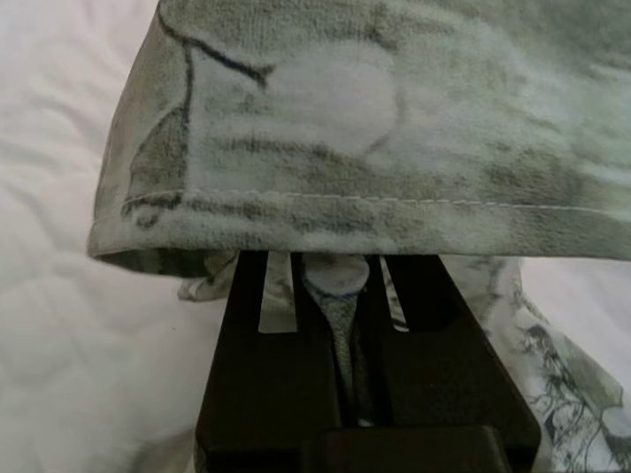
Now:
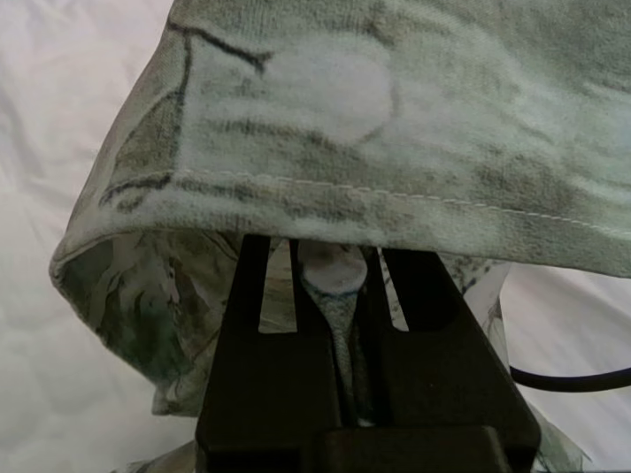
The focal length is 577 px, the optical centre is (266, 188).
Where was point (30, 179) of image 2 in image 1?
out of view
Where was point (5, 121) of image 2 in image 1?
out of view
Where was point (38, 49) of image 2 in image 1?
out of view
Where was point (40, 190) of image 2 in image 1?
out of view
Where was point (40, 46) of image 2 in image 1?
out of view
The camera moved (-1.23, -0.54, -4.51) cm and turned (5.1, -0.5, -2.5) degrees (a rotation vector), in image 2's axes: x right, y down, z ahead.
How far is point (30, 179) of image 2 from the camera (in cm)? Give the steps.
In image 1: out of view, so can't triangulate
Depth ≈ 44.9 cm
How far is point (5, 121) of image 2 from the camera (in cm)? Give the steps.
In image 1: out of view, so can't triangulate
Depth ≈ 48.1 cm
